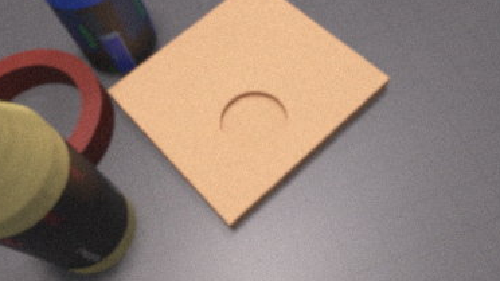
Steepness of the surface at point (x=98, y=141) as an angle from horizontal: 90°
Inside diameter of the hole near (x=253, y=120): 42 mm
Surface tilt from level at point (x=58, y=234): 90°
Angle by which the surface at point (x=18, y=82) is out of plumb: 0°
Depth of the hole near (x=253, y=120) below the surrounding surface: 6 mm
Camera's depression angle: 65°
